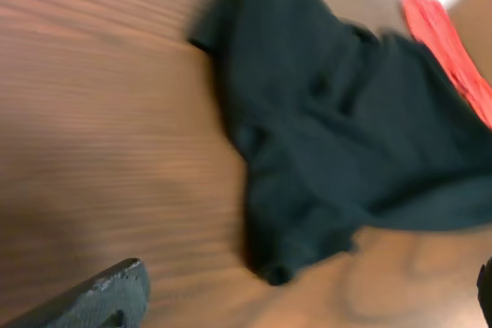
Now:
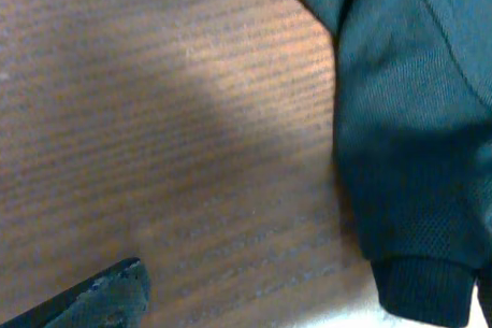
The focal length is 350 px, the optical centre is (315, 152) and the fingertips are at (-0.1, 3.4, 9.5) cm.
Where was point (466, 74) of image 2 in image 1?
[304, 182]
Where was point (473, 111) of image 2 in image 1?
[302, 197]
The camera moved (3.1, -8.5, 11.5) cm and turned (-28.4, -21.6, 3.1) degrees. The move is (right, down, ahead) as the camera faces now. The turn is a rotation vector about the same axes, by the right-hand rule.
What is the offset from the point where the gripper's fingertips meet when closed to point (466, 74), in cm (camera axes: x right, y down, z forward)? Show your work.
Match in image 1: (304, 182)
Lens distortion: small
With the camera's turn undone = (304, 182) rotated by (28.4, 21.6, -3.1) degrees = (446, -10)
Disparity in y = -10 - 74 = -84 px
Pixels from centre = -10 - 152 = -162 px
Depth = (focal length × move down - pixels from centre × move ahead) / disparity = (350 × (-8.5) - (-162) × 11.5) / (-84) = (-2975 - (-1863)) / (-84) = -1112 / (-84) = 13.2 cm
Right of the camera = (x - centre x) × depth / focal length = (466 - 315) × 13.2 / 350 = 5.7 cm
Down from the camera = (y - centre y) × depth / focal length = (74 - 152) × 13.2 / 350 = -2.9 cm
From the fingertips = (right, down, depth) - fingertips = (5.7, -2.9, 13.2) - (-0.1, 3.4, 9.5) = (5.8, -6.3, 3.7) cm
Is that point where the fingertips would close? no
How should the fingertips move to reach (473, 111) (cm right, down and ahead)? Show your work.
Match in image 1: (302, 197)
Lens distortion: small
With the camera's turn undone = (302, 197) rotated by (28.4, 21.6, -3.1) degrees = (443, 9)
Disparity in y = 9 - 111 = -102 px
Pixels from centre = 9 - 152 = -143 px
Depth = (focal length × move down - pixels from centre × move ahead) / disparity = (350 × (-8.5) - (-143) × 11.5) / (-102) = (-2975 - (-1644.5)) / (-102) = -1330.5 / (-102) = 13.0 cm
Right of the camera = (x - centre x) × depth / focal length = (473 - 315) × 13.0 / 350 = 5.9 cm
Down from the camera = (y - centre y) × depth / focal length = (111 - 152) × 13.0 / 350 = -1.5 cm
From the fingertips = (right, down, depth) - fingertips = (5.9, -1.5, 13.0) - (-0.1, 3.4, 9.5) = (6.0, -4.9, 3.5) cm
Is that point where the fingertips would close? no
